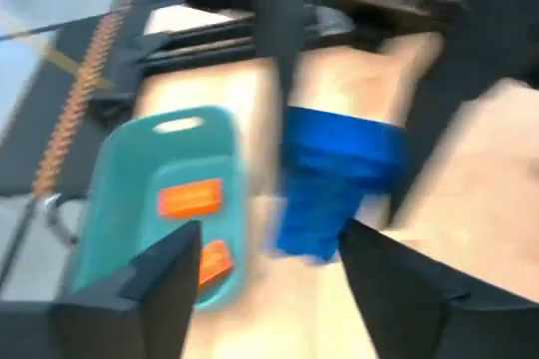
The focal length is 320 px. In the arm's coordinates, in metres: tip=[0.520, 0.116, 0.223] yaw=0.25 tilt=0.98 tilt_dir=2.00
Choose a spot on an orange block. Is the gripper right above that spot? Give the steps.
Orange block: pixel (216, 262)
Where the gripper would land: (317, 341)
Error right in the picture ~ -0.083 m
Error up in the picture ~ 0.066 m
Picture right, in the arm's axes = (cos(yaw), sin(yaw)) = (cos(0.25), sin(0.25)) = (0.969, 0.247)
Picture up, in the arm's axes = (-sin(yaw), cos(yaw)) = (-0.247, 0.969)
Move = error right * picture right + error up * picture up = -0.083 * (0.969, 0.247) + 0.066 * (-0.247, 0.969) = (-0.097, 0.043) m
New position = tip + move = (0.520, 0.116) + (-0.097, 0.043) = (0.423, 0.159) m
Distance to move = sqrt((-0.097)**2 + 0.043**2) = 0.106 m
Lined up (within 0.02 m)? 0.106 >= 0.02, so no
